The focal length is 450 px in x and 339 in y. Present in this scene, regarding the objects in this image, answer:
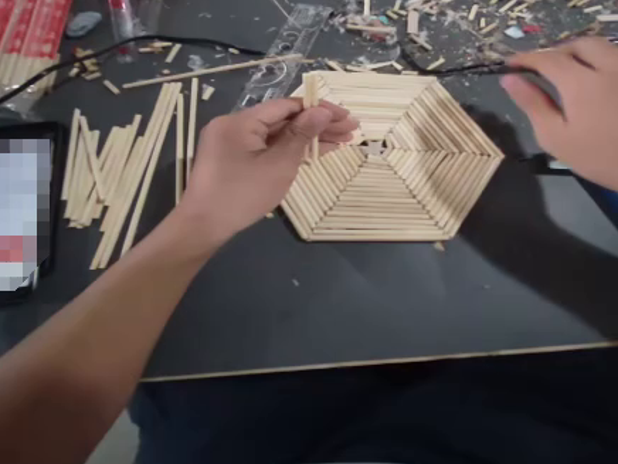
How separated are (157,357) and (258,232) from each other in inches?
5.12

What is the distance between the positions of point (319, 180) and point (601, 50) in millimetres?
211

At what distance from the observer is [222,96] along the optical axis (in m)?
0.351

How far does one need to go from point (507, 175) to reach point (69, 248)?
32.5 centimetres

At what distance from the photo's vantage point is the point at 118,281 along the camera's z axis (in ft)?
0.867

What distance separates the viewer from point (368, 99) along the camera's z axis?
0.336 meters

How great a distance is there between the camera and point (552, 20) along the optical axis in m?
0.352

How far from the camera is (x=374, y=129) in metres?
0.334

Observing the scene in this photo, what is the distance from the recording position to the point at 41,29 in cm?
34.7

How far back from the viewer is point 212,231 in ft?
0.878

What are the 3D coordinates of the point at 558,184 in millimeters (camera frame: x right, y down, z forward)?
(188, -46, 326)

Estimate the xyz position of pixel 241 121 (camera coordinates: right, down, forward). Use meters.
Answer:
(-0.039, -0.086, 0.258)

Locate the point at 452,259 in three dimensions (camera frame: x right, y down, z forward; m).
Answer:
(0.102, 0.024, 0.329)

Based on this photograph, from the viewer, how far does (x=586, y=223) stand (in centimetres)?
32.7

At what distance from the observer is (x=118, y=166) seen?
0.343 metres
